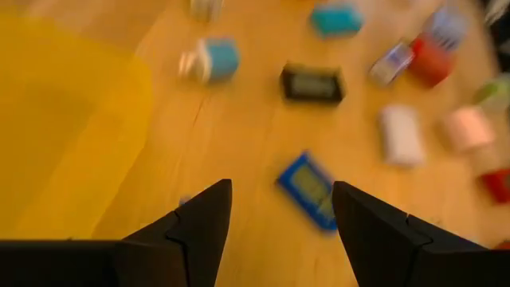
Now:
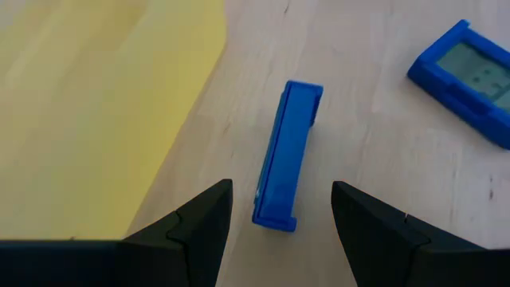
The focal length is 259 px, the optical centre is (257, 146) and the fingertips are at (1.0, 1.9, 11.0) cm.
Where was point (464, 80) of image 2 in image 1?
[305, 190]
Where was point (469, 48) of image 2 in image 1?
[309, 168]
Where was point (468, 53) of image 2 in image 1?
[308, 172]
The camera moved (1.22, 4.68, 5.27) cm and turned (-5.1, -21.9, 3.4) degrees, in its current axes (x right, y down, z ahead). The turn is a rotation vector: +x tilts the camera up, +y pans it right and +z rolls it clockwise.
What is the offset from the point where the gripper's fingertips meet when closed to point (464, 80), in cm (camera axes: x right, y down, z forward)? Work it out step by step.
Match in image 1: (305, 190)
Lens distortion: small
Corrected for the turn = (305, 190) rotated by (5.1, 21.9, -3.4) degrees = (422, 165)
Disparity in y = 165 − 80 = 85 px
Pixels from centre = 165 − 146 = 19 px
Depth = (focal length × move down − pixels from centre × move ahead) ÷ disparity = (259 × 4.68 − 19 × 5.27) ÷ 85 = (1212.12 − 100.13) ÷ 85 = 1111.99 ÷ 85 = 13.1 cm
Right of the camera ≈ 10.7 cm
Down from the camera ≈ -3.3 cm
Offset = (right, down, depth) − fingertips = (10.7, -3.3, 13.1) − (1.0, 1.9, 11.0) = (9.7, -5.2, 2.1) cm
Between the fingers? no
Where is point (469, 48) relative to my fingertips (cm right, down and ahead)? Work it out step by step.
Match in image 1: (309, 168)
Lens distortion: small
Corrected for the turn = (309, 168) rotated by (5.1, 21.9, -3.4) degrees = (427, 139)
Disparity in y = 139 − 48 = 91 px
Pixels from centre = 139 − 146 = -7 px
Depth = (focal length × move down − pixels from centre × move ahead) ÷ disparity = (259 × 4.68 − (-7) × 5.27) ÷ 91 = (1212.12 − (-36.89)) ÷ 91 = 1249.01 ÷ 91 = 13.7 cm
Right of the camera ≈ 11.4 cm
Down from the camera ≈ -5.3 cm
Offset = (right, down, depth) − fingertips = (11.4, -5.3, 13.7) − (1.0, 1.9, 11.0) = (10.4, -7.2, 2.7) cm
Between the fingers? no
